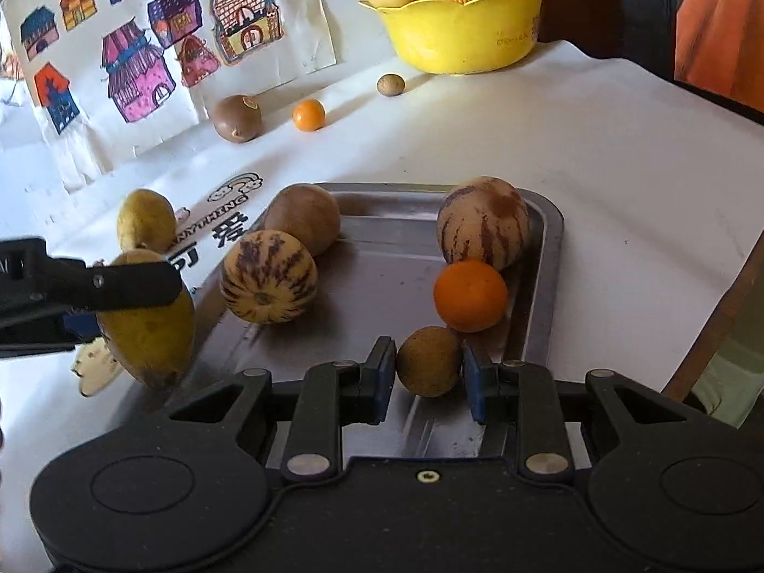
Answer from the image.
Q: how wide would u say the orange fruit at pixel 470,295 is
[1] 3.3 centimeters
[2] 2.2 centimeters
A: 1
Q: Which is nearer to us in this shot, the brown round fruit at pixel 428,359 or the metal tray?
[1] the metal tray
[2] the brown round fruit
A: 2
